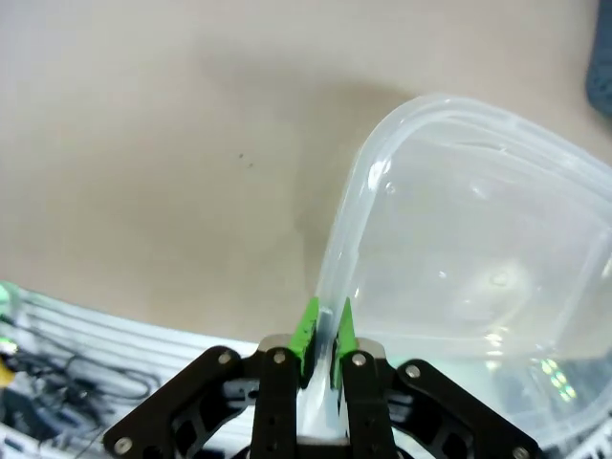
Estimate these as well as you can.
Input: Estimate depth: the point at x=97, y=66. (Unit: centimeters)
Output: 17.4
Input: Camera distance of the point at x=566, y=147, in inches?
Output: 8.2
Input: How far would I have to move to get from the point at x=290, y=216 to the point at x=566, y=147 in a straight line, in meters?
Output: 0.221
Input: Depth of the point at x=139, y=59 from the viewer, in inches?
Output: 6.9
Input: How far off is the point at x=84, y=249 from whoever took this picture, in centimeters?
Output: 23.2
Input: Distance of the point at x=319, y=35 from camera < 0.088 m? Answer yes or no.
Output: no
